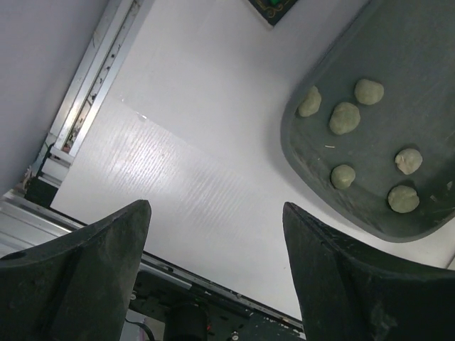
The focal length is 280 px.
If the gripper were to line up with the dark grey tray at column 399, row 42, would it shift left or right?
right

if the hand moves 0.5 meters straight ahead, does it still fall short of the dark grey tray
Answer yes or no.
no

